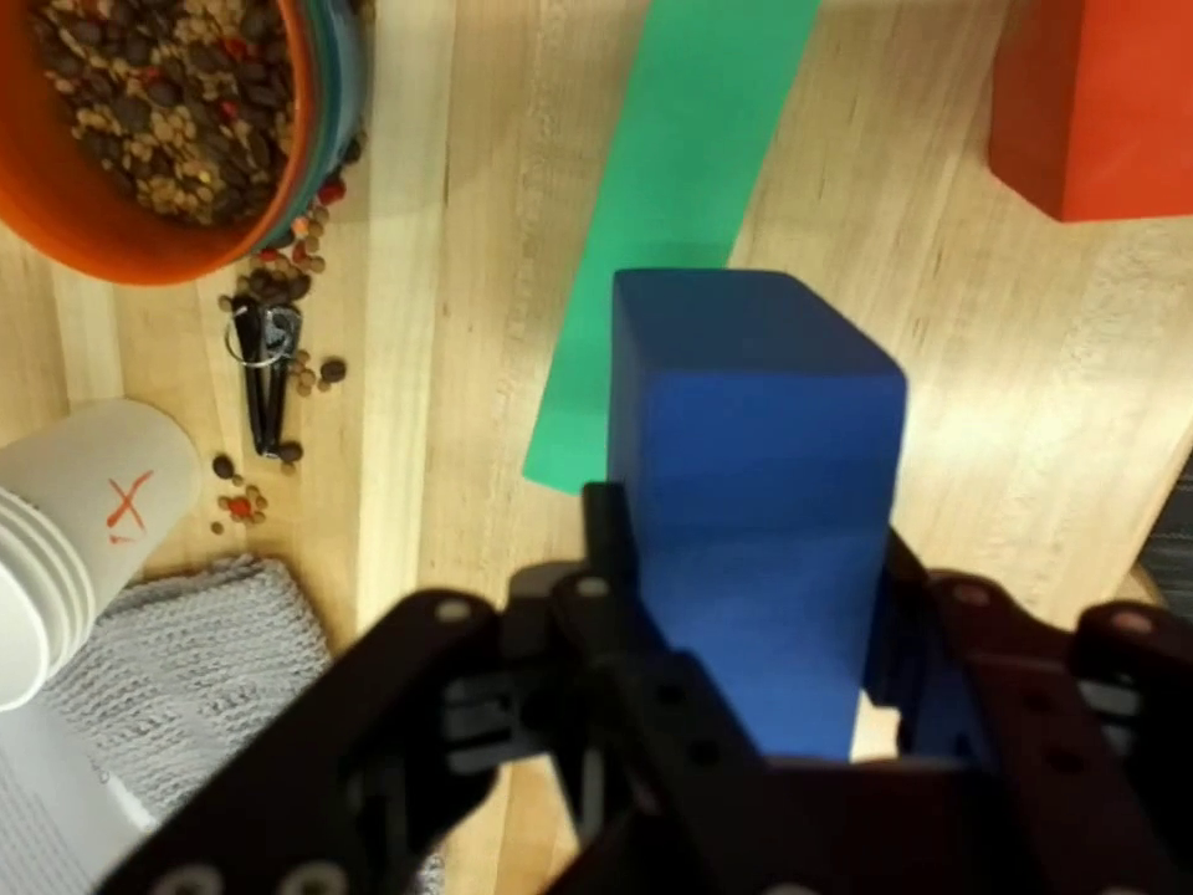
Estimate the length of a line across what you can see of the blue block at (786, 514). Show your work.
Physical span ≈ 3.7 cm
Edge pixels: (630, 507), (889, 519)
Span in pixels = √((889 − 630)² + (519 − 507)²) = 259 px
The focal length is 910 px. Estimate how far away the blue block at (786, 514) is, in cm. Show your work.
Depth = focal length × physical span ÷ span in pixels = 910 × 3.7 ÷ 259 = 13.0 cm
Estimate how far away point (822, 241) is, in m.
0.296
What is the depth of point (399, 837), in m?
0.098
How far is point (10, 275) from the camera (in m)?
0.367
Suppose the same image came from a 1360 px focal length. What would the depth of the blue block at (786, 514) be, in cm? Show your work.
Depth = focal length × physical span ÷ span in pixels = 1360 × 3.7 ÷ 259 = 19.4 cm
